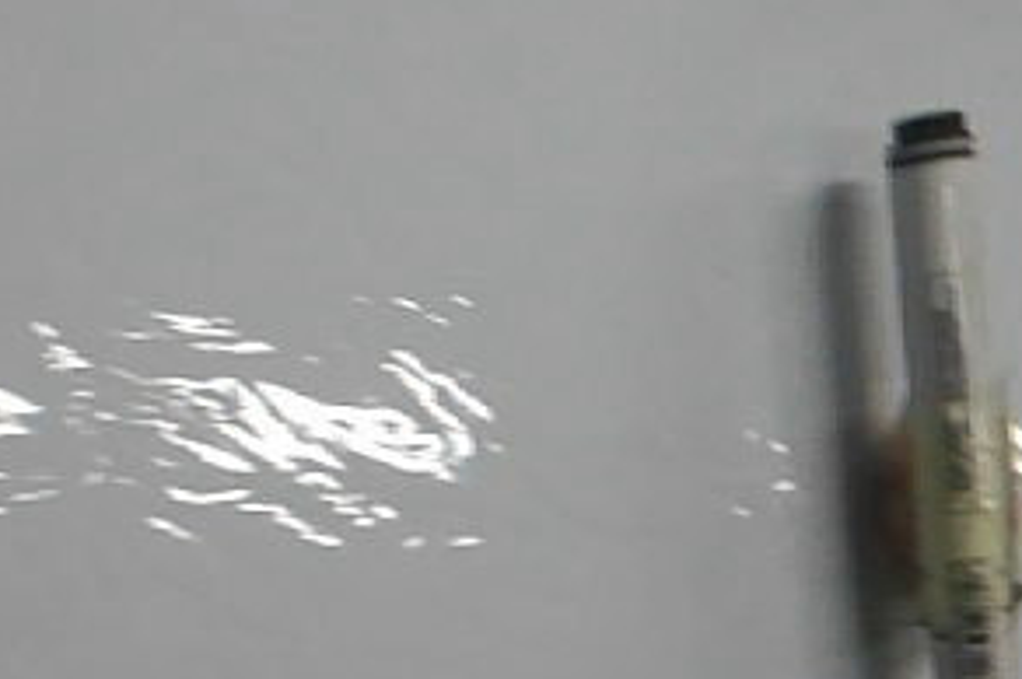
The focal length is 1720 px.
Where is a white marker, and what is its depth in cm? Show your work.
Position in the image: (960, 414)
Edges: (915, 484), (1013, 477)
Size in the image = √((1013 - 915)² + (484 - 477)²) = 98 px
Real size ≈ 1.8 cm
Depth = focal length × real size / size in the image = 1720 × 1.8 / 98 = 31.6 cm
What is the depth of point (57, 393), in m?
0.273
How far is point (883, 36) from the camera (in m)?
0.324
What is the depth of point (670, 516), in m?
0.315
